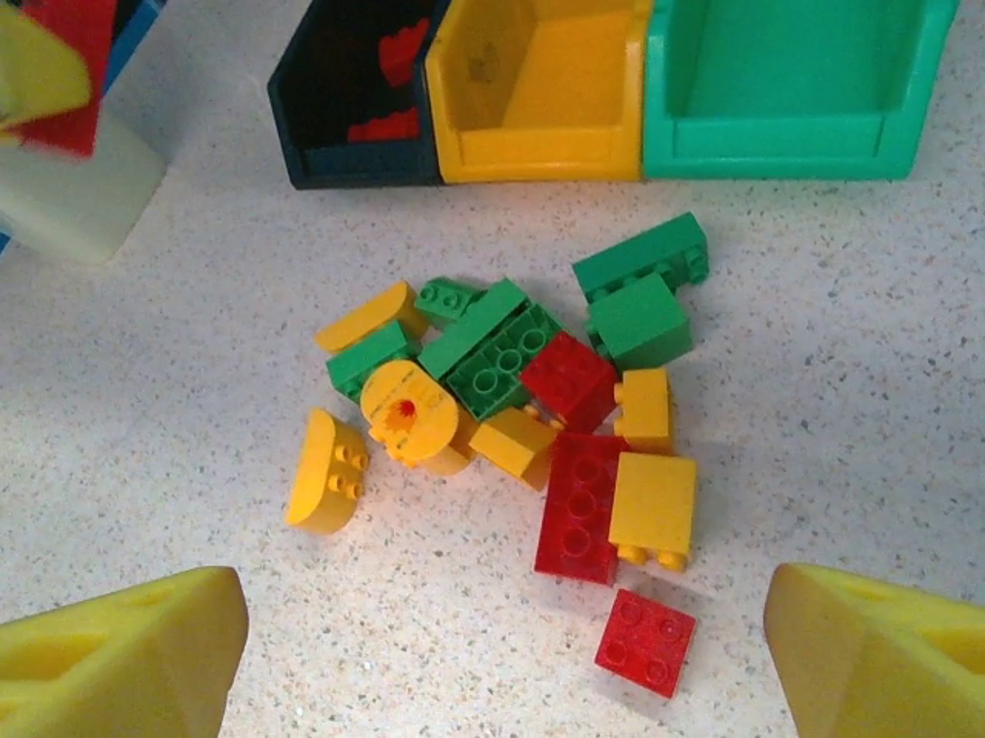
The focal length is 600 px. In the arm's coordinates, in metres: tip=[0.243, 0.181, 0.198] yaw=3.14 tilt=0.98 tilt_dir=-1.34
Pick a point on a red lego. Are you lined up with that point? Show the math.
Red lego: pixel (644, 644)
Going straight down, the gripper lands at: (649, 651)
Gap right in the picture ≈ -0.002 m
Gap up in the picture ≈ 0.002 m
Picture right, in the arm's axes = (cos(yaw), sin(yaw)) = (cos(3.14), sin(3.14)) = (-1.000, 0.002)
Picture up, in the arm's axes = (-sin(yaw), cos(yaw)) = (-0.002, -1.000)
Move = gap right × picture right + gap up × picture up = -0.002 × (-1.000, 0.002) + 0.002 × (-0.002, -1.000) = (0.002, -0.002) m
Target = tip + move = (0.243, 0.181) + (0.002, -0.002) = (0.245, 0.179) m
Length of the move = √(0.002² + (-0.002)²) = 0.003 m
Lined up (within 0.02 m)? 0.003 < 0.02, so yes
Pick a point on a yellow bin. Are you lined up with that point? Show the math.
Yellow bin: pixel (534, 80)
Going straight down, the gripper lands at: (649, 651)
Gap right in the picture ≈ -0.034 m
Gap up in the picture ≈ 0.358 m
Picture right, in the arm's axes = (cos(yaw), sin(yaw)) = (cos(3.14), sin(3.14)) = (-1.000, 0.002)
Picture up, in the arm's axes = (-sin(yaw), cos(yaw)) = (-0.002, -1.000)
Move = gap right × picture right + gap up × picture up = -0.034 × (-1.000, 0.002) + 0.358 × (-0.002, -1.000) = (0.033, -0.358) m
Target = tip + move = (0.243, 0.181) + (0.033, -0.358) = (0.276, -0.177) m
Length of the move = √(0.033² + (-0.358)²) = 0.360 m
Lined up (within 0.02 m)? 0.360 ≥ 0.02, so no
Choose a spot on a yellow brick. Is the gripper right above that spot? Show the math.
Yellow brick: pixel (654, 485)
Going straight down, the gripper lands at: (649, 651)
Gap right in the picture ≈ 0.011 m
Gap up in the picture ≈ 0.062 m
Picture right, in the arm's axes = (cos(yaw), sin(yaw)) = (cos(3.14), sin(3.14)) = (-1.000, 0.002)
Picture up, in the arm's axes = (-sin(yaw), cos(yaw)) = (-0.002, -1.000)
Move = gap right × picture right + gap up × picture up = 0.011 × (-1.000, 0.002) + 0.062 × (-0.002, -1.000) = (-0.011, -0.062) m
Target = tip + move = (0.243, 0.181) + (-0.011, -0.062) = (0.232, 0.119) m
Length of the move = √((-0.011)² + (-0.062)²) = 0.063 m
Lined up (within 0.02 m)? 0.063 ≥ 0.02, so no
